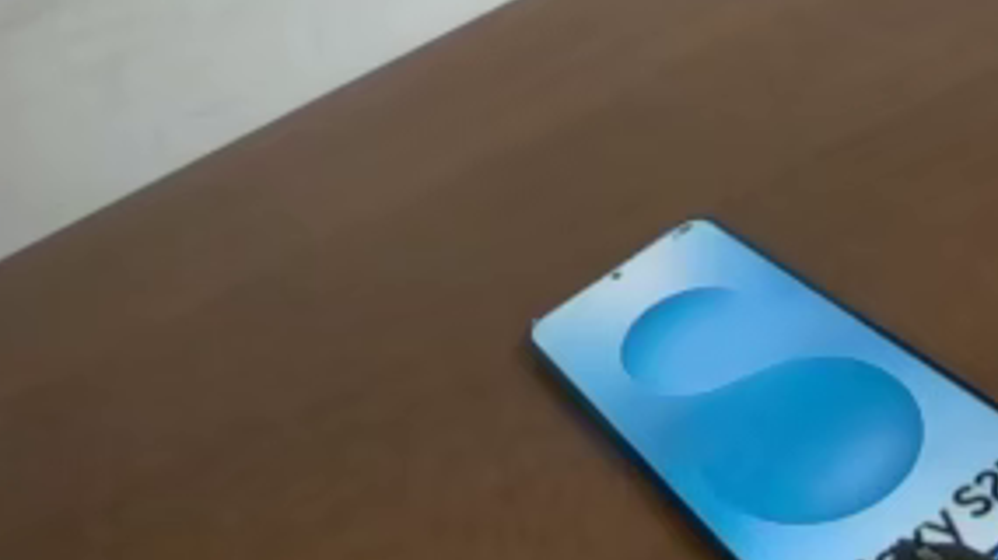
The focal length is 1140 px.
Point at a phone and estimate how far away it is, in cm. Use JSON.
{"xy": [810, 435], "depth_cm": 29.5}
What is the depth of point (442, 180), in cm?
50.3
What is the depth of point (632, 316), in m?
0.363
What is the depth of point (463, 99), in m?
0.558
